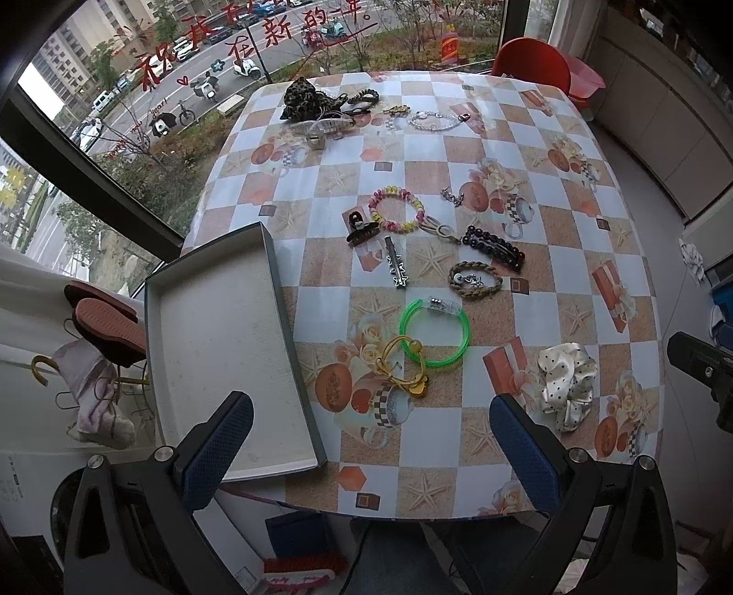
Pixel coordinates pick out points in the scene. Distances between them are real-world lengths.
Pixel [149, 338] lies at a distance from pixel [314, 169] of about 34.7 cm.
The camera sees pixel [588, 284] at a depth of 29.4 cm.
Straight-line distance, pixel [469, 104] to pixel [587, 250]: 34.0 cm.
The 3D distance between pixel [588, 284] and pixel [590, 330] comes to 6.2 cm.
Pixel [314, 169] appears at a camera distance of 38.6 cm.
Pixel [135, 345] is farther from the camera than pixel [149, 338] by 17.9 cm.
